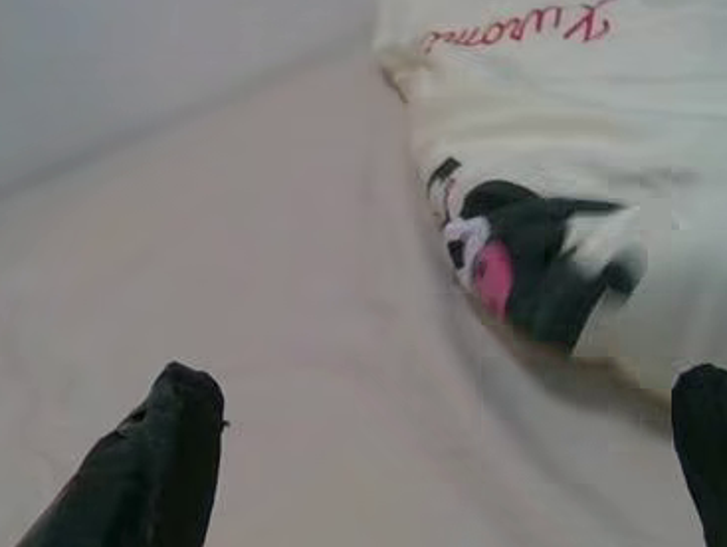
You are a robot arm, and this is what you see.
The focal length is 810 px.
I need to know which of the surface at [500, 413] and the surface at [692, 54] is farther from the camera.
surface at [692, 54]
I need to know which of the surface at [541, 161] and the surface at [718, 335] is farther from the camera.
surface at [541, 161]
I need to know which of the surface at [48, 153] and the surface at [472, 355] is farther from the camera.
surface at [48, 153]
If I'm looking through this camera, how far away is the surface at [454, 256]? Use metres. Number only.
0.44
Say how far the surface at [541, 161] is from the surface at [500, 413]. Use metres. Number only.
0.14
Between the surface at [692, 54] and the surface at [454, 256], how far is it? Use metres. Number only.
0.18
